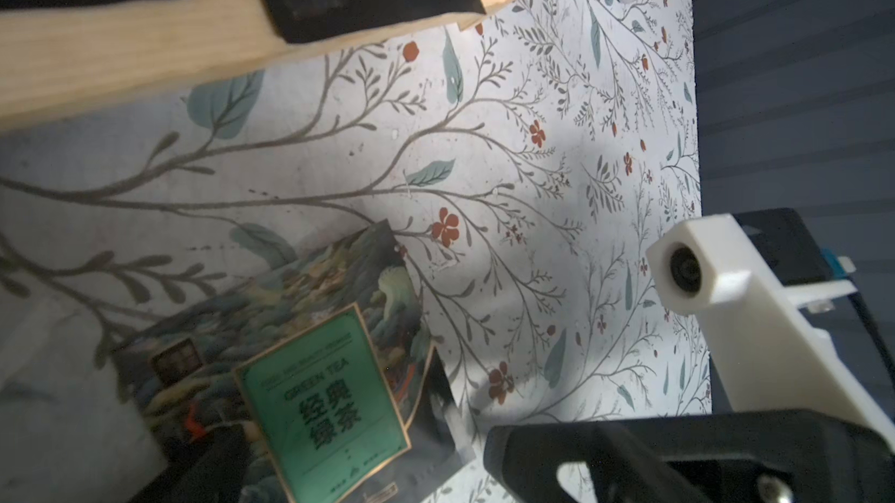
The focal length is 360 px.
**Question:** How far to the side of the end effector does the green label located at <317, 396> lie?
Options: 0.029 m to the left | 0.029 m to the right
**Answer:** 0.029 m to the left

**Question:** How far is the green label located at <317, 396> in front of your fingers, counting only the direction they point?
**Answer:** 0.015 m

